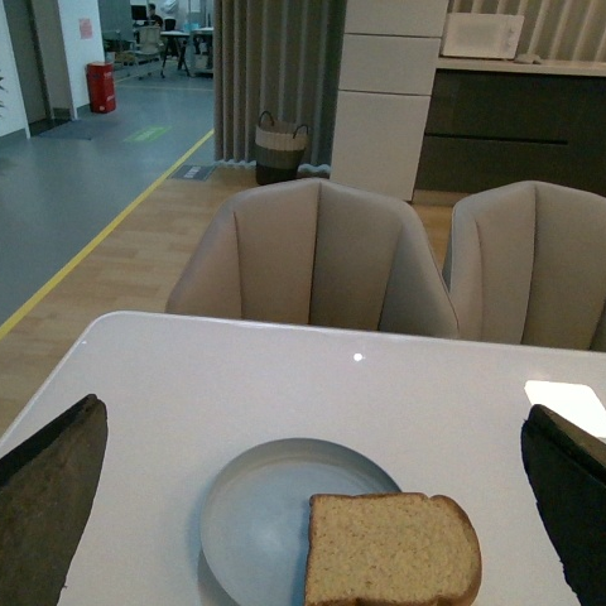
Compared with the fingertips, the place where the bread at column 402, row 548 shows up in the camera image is lower.
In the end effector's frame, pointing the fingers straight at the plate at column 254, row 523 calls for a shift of 1.9 cm left and 34.4 cm down.
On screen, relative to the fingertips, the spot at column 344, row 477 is lower.
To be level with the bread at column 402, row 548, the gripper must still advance 18.6 cm.
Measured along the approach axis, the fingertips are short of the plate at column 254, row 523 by 23.4 cm.
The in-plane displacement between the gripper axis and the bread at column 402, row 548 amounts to 10.5 cm right and 31.3 cm down.
